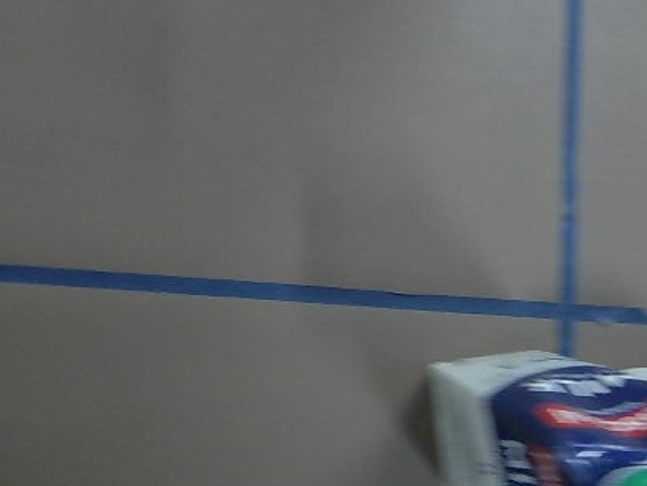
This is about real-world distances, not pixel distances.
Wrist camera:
### Between the point at [562, 131] and the point at [439, 433], how far is it? Tell me briefly.
I'd say 19.1 cm.

### Quick check: how far is the point at [482, 63] from the point at [171, 306]? Tell me briefly.
Roughly 22.7 cm.

### The point at [218, 87] is how far from the camera? Tell me briefly.
Depth: 41.9 cm.

